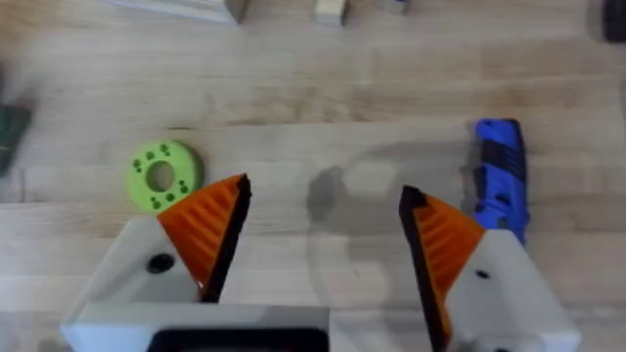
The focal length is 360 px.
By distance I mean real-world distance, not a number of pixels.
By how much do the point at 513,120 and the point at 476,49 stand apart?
0.10 meters

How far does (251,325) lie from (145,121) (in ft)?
1.35

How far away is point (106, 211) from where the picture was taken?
0.45m

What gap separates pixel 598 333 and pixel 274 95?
1.480ft

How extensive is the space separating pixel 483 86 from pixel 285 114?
23.5cm

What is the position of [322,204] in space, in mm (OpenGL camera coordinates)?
(6, -41, -425)

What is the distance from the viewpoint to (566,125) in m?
0.40

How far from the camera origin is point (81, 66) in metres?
0.47

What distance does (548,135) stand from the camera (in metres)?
0.40

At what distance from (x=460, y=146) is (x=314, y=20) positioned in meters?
0.23

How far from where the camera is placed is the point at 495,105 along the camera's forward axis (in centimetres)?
41.1

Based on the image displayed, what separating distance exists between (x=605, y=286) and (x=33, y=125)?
0.72 metres

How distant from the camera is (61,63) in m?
0.47

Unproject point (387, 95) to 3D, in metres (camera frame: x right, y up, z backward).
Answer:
(0.084, 0.089, -0.424)

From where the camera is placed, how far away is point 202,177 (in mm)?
440

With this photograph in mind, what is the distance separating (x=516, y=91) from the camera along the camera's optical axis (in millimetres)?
410

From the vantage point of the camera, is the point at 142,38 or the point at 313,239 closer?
the point at 313,239

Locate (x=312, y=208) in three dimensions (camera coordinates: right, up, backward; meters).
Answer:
(-0.006, -0.046, -0.426)

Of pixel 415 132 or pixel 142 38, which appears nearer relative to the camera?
pixel 415 132

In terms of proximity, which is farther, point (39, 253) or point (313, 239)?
point (39, 253)

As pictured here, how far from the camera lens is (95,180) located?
45.5 cm
